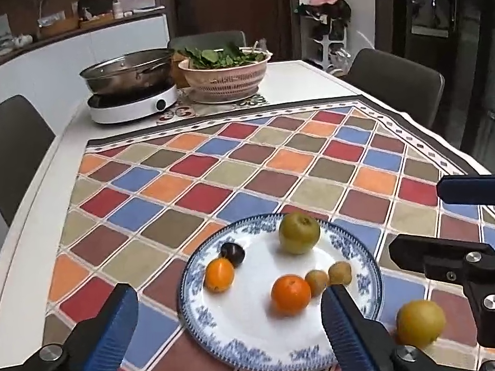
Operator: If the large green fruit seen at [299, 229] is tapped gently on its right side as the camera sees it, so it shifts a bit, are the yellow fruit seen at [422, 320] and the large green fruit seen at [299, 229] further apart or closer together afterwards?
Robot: Further apart.
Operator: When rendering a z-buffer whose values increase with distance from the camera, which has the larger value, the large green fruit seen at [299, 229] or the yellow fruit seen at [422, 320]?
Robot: The large green fruit.
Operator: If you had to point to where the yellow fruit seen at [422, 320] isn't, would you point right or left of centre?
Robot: Left.
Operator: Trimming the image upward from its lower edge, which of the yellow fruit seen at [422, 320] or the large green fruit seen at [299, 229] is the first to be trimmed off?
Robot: The yellow fruit.
